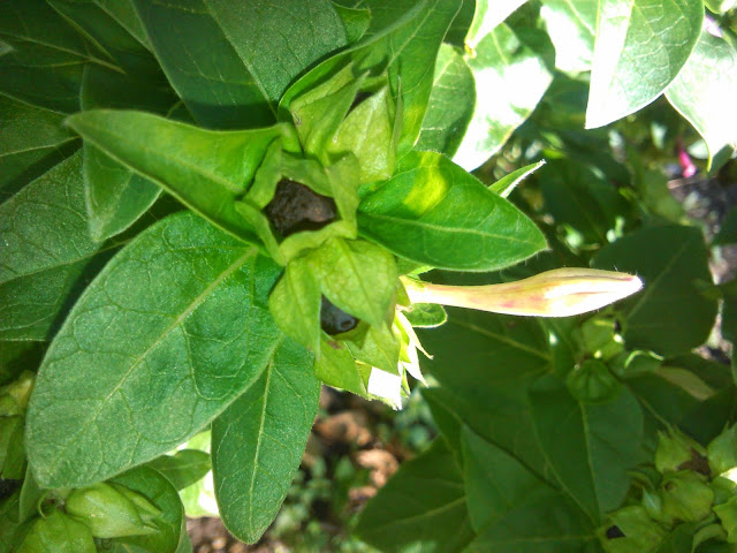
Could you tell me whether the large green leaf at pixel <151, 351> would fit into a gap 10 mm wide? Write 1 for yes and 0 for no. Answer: 0
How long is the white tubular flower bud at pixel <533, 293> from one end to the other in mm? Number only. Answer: 28
